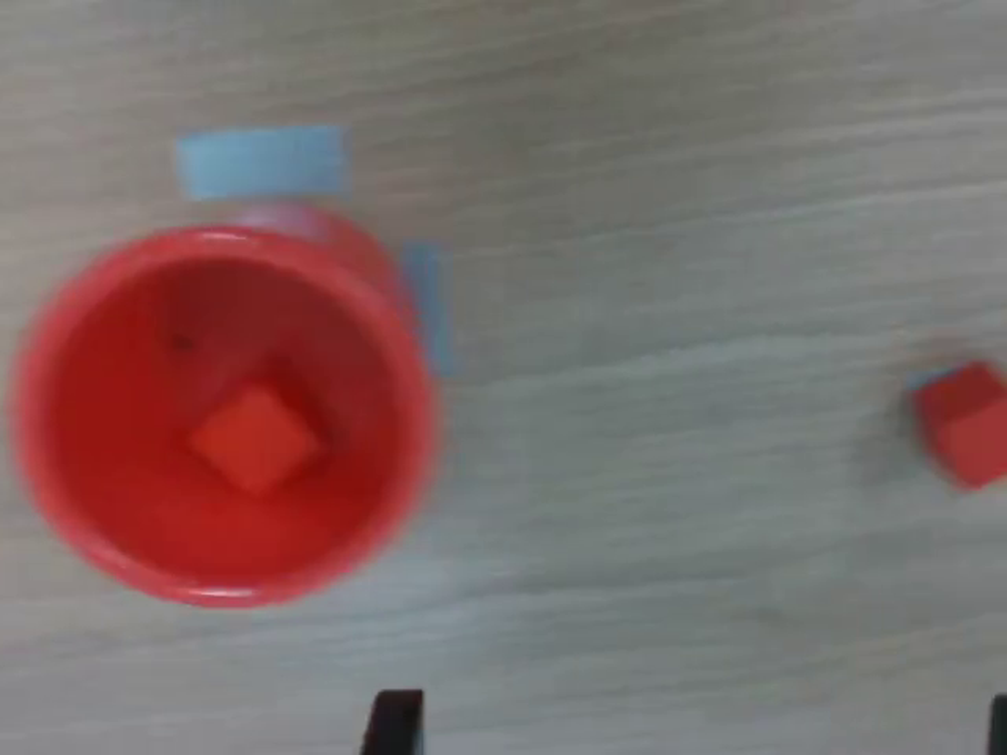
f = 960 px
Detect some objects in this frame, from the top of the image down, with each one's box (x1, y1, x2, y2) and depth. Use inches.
blue tape strip: [176, 126, 346, 200], 10.6 in
red cup: [11, 206, 436, 607], 10.3 in
blue tape strip: [401, 242, 455, 376], 11.1 in
red cube: [913, 362, 1007, 489], 11.0 in
red cube: [189, 384, 323, 495], 10.4 in

